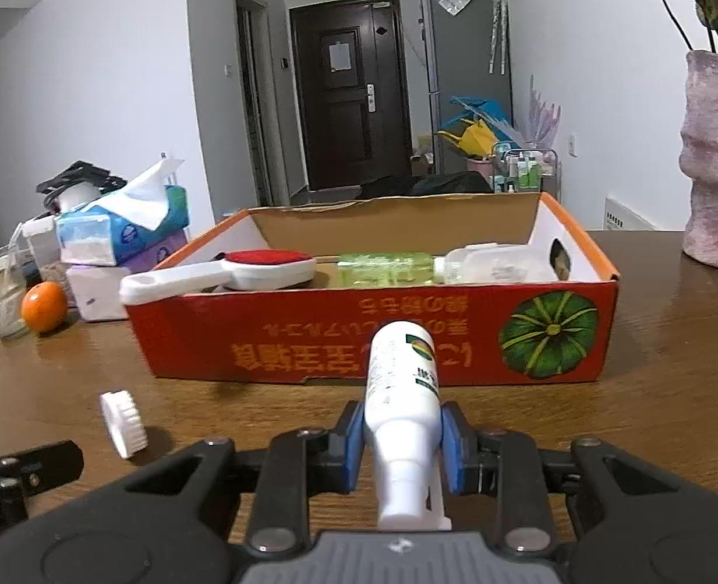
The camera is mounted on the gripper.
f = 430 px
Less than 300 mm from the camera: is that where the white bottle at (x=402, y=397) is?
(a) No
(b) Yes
b
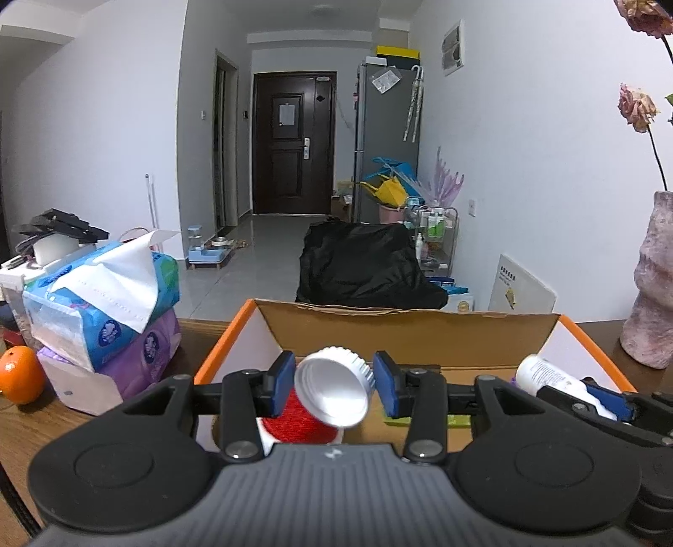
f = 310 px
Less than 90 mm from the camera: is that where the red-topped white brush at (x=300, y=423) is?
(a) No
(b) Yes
a
